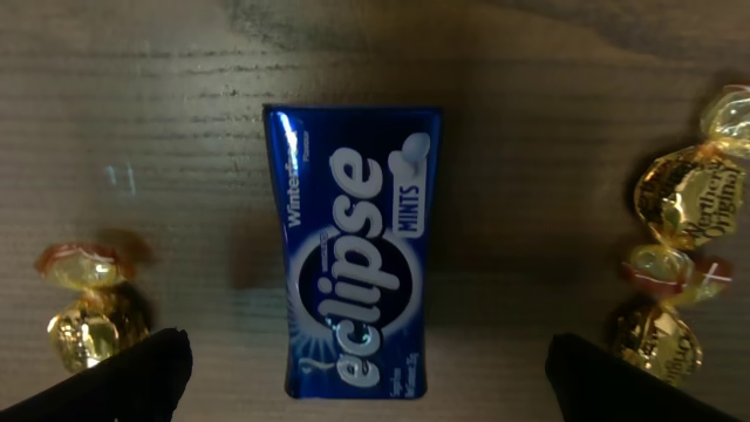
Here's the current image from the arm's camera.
Q1. My hand camera: how far up or down to the gold candy at column 658, row 346 from my aim? I need it in cm. Leave out the unit. Positive means up.
A1. -1.1

Q2. For alignment with the gold candy at column 658, row 346, is a rightward move of the end effector required?
A2. Yes

